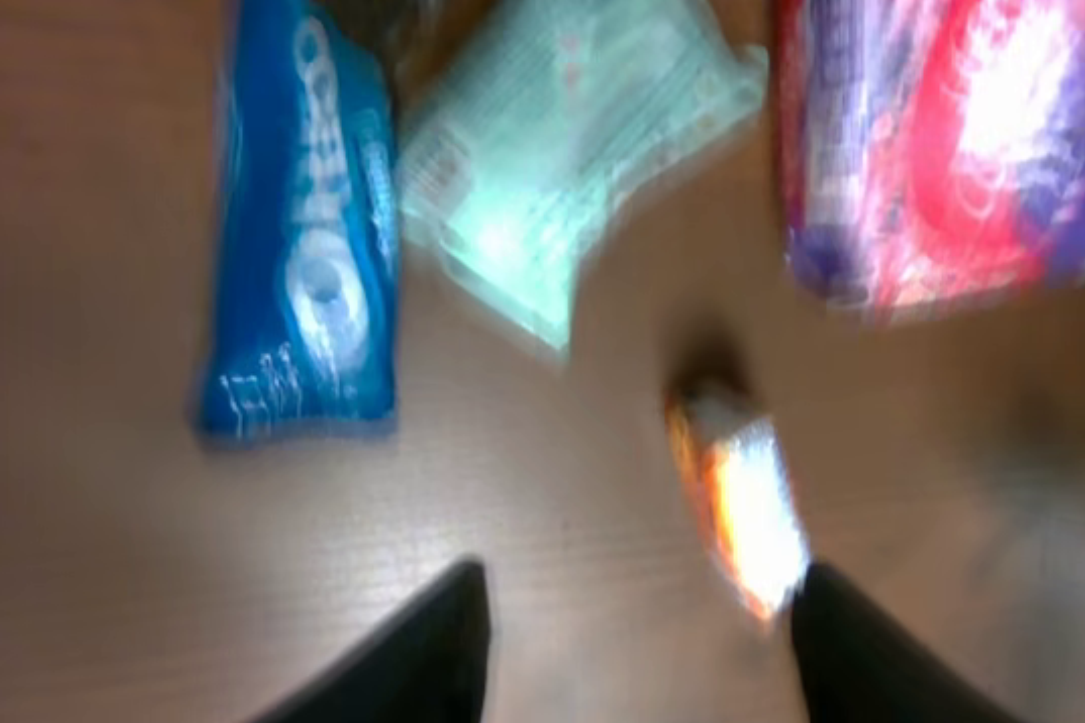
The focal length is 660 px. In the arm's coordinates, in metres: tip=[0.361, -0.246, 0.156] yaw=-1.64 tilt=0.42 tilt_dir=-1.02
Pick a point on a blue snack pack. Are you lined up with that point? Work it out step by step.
Blue snack pack: at (306, 221)
Going straight down, the gripper lands at: (484, 362)
Gap right in the picture ≈ -0.054 m
Gap up in the picture ≈ 0.052 m
Picture right, in the arm's axes = (cos(yaw), sin(yaw)) = (cos(-1.64), sin(-1.64)) = (-0.069, -0.998)
Picture up, in the arm's axes = (-sin(yaw), cos(yaw)) = (0.998, -0.069)
Move = gap right × picture right + gap up × picture up = -0.054 × (-0.069, -0.998) + 0.052 × (0.998, -0.069) = (0.056, 0.050) m
Target = tip + move = (0.361, -0.246) + (0.056, 0.050) = (0.417, -0.196) m
Distance to move = √(0.056² + 0.050²) = 0.075 m
Lined up (within 0.02 m)? 0.075 ≥ 0.02, so no
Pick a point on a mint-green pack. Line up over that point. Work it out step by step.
Mint-green pack: at (572, 148)
Going straight down, the gripper lands at: (484, 362)
Gap right in the picture ≈ 0.024 m
Gap up in the picture ≈ 0.075 m
Picture right, in the arm's axes = (cos(yaw), sin(yaw)) = (cos(-1.64), sin(-1.64)) = (-0.069, -0.998)
Picture up, in the arm's axes = (-sin(yaw), cos(yaw)) = (0.998, -0.069)
Move = gap right × picture right + gap up × picture up = 0.024 × (-0.069, -0.998) + 0.075 × (0.998, -0.069) = (0.073, -0.029) m
Target = tip + move = (0.361, -0.246) + (0.073, -0.029) = (0.434, -0.275) m
Distance to move = √(0.073² + (-0.029)²) = 0.079 m
Lined up to begin with (within 0.02 m)? 0.079 ≥ 0.02, so no
